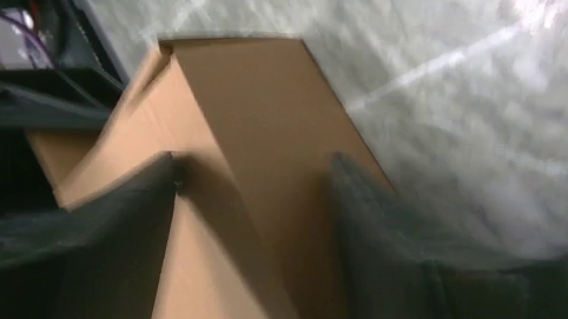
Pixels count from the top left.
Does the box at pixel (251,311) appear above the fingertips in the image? No
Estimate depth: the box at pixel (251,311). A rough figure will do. About 5 inches
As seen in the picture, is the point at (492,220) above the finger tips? No
